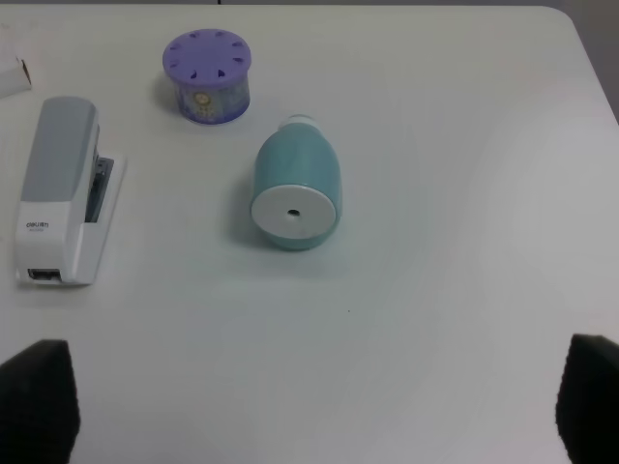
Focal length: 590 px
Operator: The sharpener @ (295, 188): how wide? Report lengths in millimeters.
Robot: 63 mm
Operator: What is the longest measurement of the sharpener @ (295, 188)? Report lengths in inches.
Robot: 4.0 in
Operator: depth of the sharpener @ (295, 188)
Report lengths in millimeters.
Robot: 389 mm
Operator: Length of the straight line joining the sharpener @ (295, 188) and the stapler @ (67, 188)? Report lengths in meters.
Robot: 0.150 m
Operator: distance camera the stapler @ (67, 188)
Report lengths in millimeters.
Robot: 391 mm
